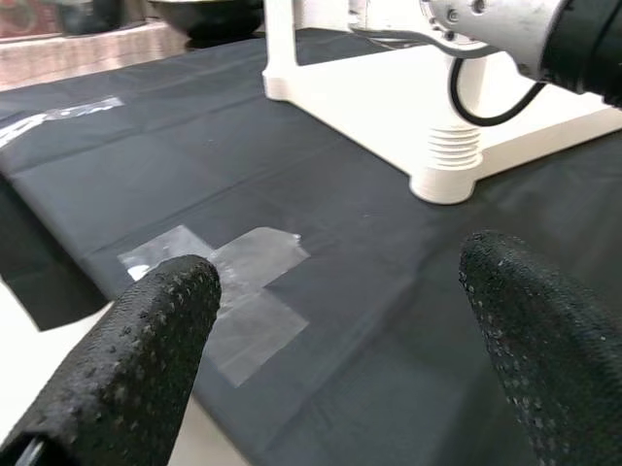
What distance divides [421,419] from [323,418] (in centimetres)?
4.1

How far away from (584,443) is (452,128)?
0.251 meters

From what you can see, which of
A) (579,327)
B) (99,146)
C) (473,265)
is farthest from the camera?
(99,146)

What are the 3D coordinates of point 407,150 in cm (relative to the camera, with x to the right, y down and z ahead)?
(8.1, -6.7, 34.6)

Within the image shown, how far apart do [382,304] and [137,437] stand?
0.173m

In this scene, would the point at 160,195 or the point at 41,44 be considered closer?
the point at 160,195

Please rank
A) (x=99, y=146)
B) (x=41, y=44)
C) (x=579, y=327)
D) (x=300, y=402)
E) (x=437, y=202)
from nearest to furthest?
1. (x=579, y=327)
2. (x=300, y=402)
3. (x=437, y=202)
4. (x=99, y=146)
5. (x=41, y=44)

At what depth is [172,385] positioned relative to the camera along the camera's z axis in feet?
0.237

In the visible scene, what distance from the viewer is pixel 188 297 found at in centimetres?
8.2

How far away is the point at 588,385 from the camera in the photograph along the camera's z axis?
0.060 metres

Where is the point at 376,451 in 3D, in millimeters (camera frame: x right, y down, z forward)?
(25, 89, 156)

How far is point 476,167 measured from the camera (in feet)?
0.977

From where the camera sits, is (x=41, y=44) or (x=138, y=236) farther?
(x=41, y=44)

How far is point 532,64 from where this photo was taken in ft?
0.604

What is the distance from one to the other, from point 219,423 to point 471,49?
0.725ft

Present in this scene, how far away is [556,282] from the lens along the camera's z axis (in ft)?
0.237

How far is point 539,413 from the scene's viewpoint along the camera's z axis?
7.1 centimetres

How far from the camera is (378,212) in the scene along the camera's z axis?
29.7cm

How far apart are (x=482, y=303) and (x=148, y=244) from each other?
23.9cm

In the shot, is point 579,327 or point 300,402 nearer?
point 579,327

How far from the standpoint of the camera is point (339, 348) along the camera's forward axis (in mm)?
198

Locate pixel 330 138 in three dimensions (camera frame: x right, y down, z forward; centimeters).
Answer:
(1.7, -9.2, 41.0)

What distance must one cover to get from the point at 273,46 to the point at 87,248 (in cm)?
33.3
